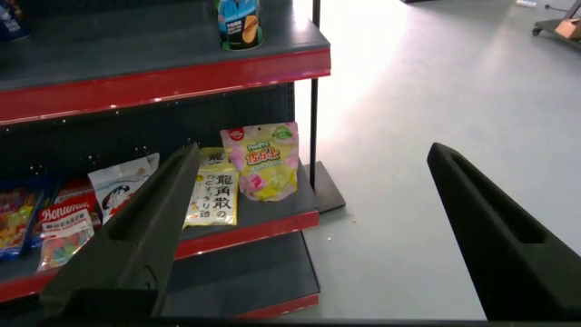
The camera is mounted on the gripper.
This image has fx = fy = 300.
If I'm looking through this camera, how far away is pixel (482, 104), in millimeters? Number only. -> 2051
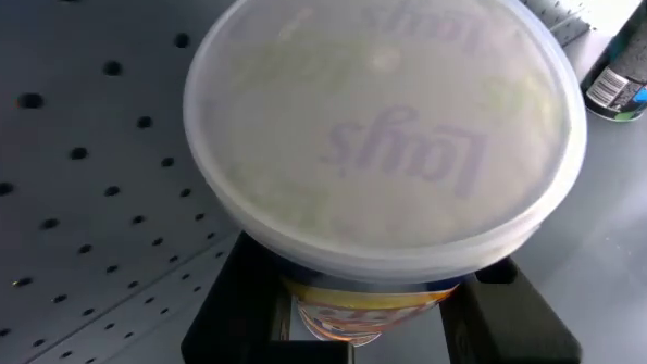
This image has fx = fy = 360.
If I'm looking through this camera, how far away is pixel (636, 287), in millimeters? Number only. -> 249
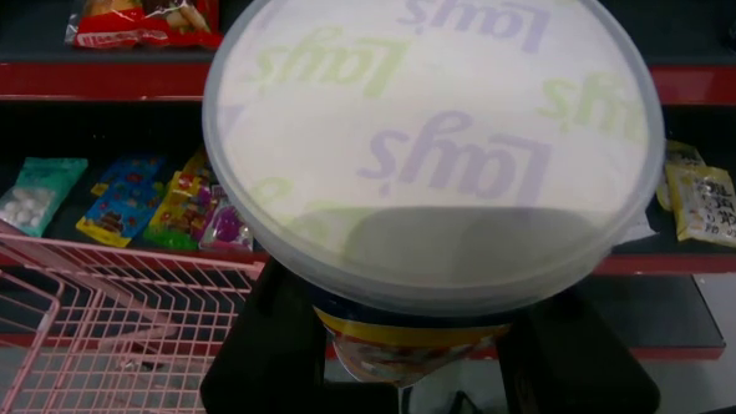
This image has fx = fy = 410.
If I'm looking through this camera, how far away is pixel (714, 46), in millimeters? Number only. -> 448
